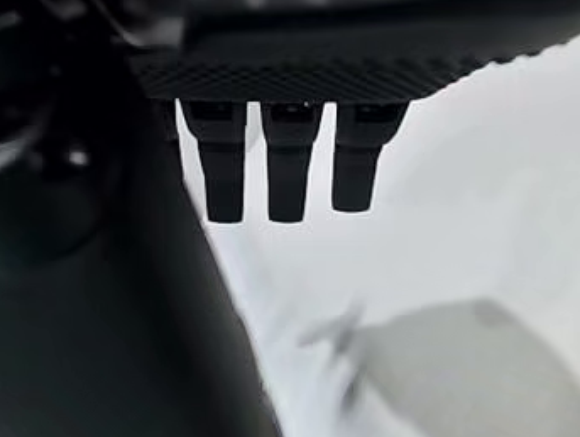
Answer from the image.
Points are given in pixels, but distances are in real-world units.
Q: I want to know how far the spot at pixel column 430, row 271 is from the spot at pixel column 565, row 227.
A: around 86 mm
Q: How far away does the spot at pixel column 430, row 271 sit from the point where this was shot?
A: around 362 mm
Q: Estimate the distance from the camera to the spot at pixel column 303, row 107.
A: around 122 mm
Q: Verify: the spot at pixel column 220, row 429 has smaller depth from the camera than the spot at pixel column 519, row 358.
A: yes
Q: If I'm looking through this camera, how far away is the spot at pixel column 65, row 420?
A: around 58 mm
